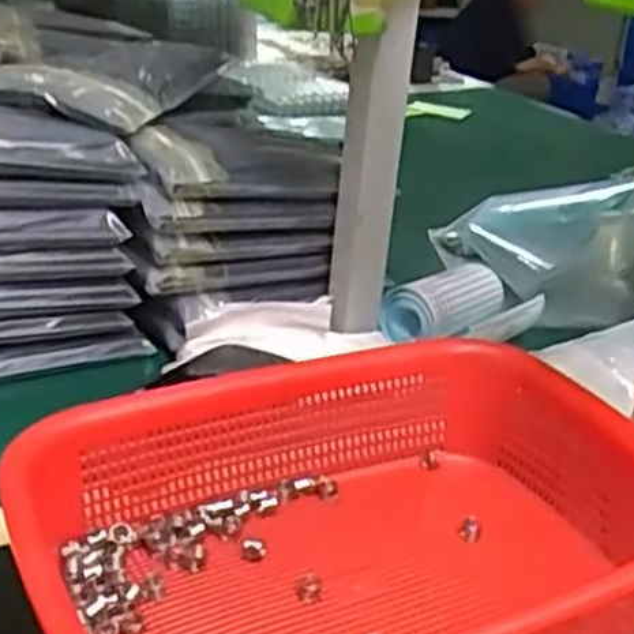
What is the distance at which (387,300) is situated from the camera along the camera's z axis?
2.455 ft

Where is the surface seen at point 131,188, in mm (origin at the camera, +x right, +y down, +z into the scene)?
(-125, -87, 669)

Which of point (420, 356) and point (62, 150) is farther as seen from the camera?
point (62, 150)

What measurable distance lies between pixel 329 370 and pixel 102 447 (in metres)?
0.127

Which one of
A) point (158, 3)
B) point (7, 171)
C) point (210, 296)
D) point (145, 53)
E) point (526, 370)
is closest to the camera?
point (526, 370)

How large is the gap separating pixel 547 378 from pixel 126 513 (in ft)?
0.766

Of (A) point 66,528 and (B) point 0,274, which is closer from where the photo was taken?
(A) point 66,528

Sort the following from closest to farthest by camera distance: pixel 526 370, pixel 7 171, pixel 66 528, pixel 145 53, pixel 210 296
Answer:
pixel 66 528
pixel 526 370
pixel 7 171
pixel 210 296
pixel 145 53

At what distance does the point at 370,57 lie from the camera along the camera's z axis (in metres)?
0.642

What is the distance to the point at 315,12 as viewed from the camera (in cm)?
58.1

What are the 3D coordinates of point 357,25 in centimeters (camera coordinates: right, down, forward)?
(2.5, -17.9, 60.1)

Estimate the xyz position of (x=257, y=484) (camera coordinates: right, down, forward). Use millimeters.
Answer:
(-32, 89, 522)

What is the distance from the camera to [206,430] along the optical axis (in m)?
0.502

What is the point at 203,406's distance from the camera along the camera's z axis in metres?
0.498

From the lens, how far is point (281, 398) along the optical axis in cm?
51.8

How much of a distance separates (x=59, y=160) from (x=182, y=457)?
251mm

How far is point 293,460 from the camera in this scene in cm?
53.6

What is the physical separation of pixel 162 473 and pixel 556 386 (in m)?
0.214

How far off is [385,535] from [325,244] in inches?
11.76

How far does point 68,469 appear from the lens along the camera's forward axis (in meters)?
0.462

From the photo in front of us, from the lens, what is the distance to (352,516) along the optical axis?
51.1 cm

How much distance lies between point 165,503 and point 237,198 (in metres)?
0.258

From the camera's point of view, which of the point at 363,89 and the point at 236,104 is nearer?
the point at 363,89
